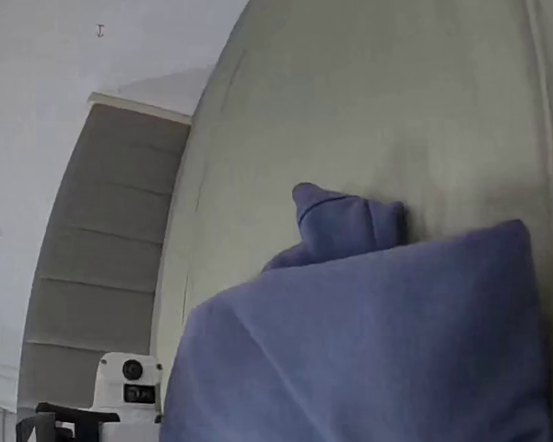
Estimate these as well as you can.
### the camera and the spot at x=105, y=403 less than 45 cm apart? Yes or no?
yes

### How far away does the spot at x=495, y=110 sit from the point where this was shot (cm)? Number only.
10.2

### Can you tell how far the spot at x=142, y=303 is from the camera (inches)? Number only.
38.8

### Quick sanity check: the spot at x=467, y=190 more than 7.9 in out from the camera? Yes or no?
no

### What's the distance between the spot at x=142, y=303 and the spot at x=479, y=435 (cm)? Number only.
101.1

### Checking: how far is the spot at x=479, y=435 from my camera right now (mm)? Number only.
73

